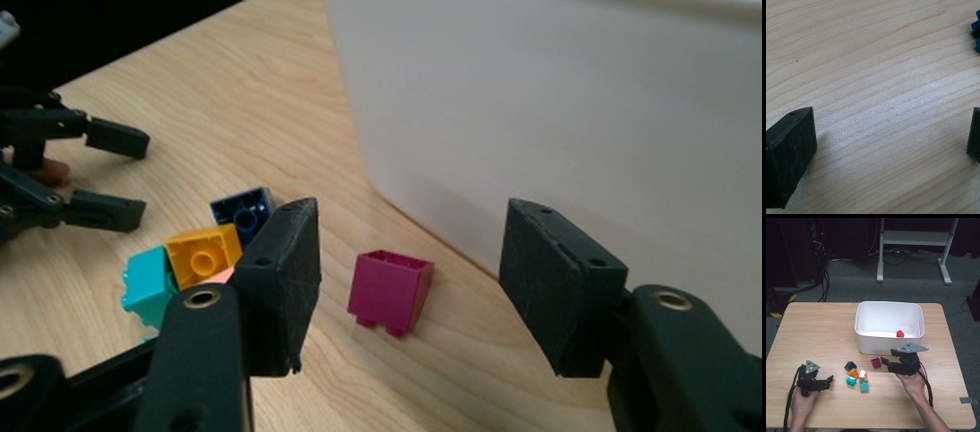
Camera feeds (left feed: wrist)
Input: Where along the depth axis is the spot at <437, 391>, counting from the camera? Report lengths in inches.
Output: Approximately 6.7 in.
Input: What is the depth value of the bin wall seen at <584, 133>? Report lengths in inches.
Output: Approximately 4.1 in.
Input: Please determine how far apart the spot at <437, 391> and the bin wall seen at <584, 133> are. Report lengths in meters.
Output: Approximately 0.123 m.
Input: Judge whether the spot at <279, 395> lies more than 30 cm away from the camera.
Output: No.
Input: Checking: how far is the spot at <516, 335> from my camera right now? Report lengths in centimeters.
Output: Approximately 18.2 cm.
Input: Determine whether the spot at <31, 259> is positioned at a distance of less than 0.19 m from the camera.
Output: No.
